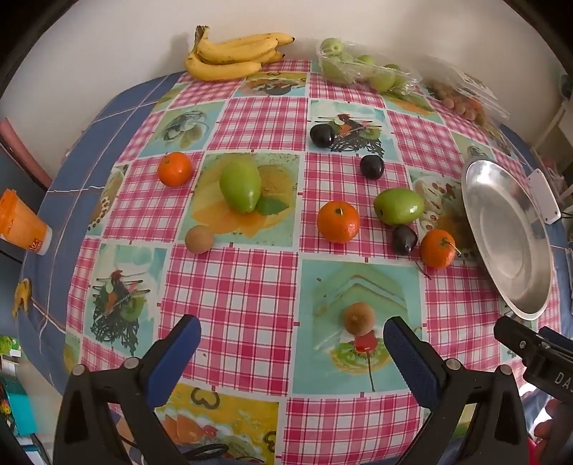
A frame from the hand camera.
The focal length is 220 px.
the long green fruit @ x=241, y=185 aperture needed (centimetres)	3.9
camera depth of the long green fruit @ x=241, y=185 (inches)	7.4
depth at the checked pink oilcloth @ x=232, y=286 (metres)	0.184
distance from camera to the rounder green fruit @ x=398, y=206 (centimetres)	17.8
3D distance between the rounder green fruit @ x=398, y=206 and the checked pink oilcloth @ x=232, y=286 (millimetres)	162
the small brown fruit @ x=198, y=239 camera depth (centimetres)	17.9
